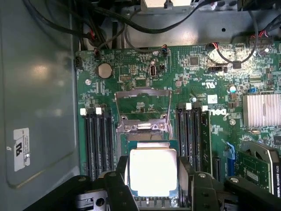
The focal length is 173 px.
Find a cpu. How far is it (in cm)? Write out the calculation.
Location: (152, 172)
Edges: (153, 149), (153, 196)
Apparent size = 196 - 149 = 47 px
Physical size ≈ 3.8 cm
Depth = focal length × physical size / apparent size = 173 × 3.8 / 47 = 14.0 cm
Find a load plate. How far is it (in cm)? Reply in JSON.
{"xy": [142, 105], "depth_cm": 23.8}
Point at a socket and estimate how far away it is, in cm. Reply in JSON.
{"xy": [147, 136], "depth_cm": 23.1}
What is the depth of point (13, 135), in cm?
12.3
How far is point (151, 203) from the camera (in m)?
0.234
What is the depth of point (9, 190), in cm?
11.7
